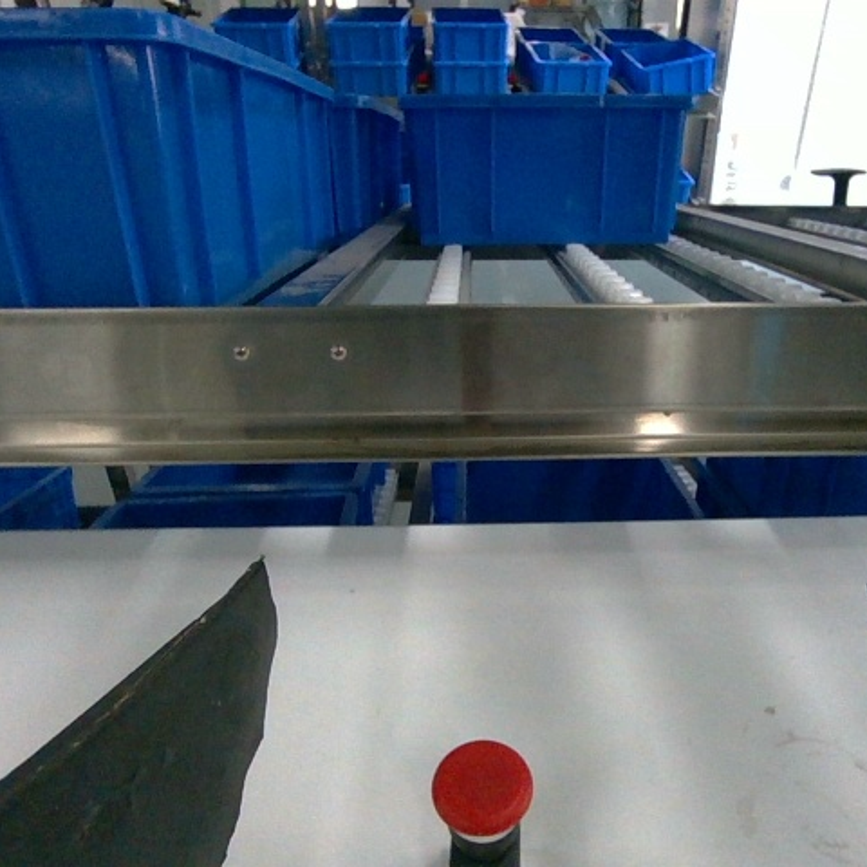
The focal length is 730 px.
At what distance from the camera does the red button at column 484, row 788 appear in millimeters? Number only. 270
The red button at column 484, row 788 relative to the end effector axis, up/down, as seen from the wrist camera in millimeters? 177 down
Determine if the red button at column 484, row 788 is positioned left of the end effector. Yes or no? Yes
